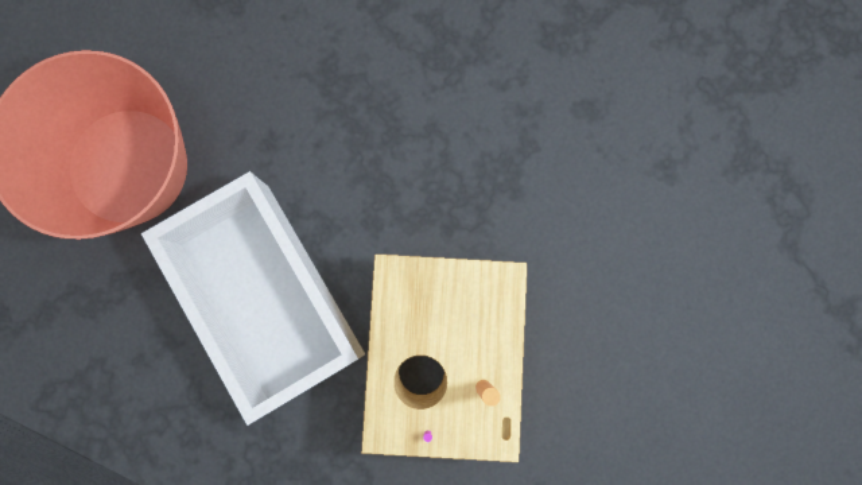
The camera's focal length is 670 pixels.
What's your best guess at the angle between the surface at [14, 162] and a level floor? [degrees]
75°
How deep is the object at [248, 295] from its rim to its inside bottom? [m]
0.05 meters
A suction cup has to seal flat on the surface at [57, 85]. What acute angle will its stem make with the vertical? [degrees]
75°
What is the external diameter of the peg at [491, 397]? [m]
0.01 meters
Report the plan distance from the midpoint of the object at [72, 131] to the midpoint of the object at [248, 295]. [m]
0.15 meters
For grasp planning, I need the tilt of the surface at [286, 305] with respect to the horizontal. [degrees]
0°
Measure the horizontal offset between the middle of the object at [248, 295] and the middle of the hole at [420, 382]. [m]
0.13 meters
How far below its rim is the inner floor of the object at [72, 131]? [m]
0.07 meters
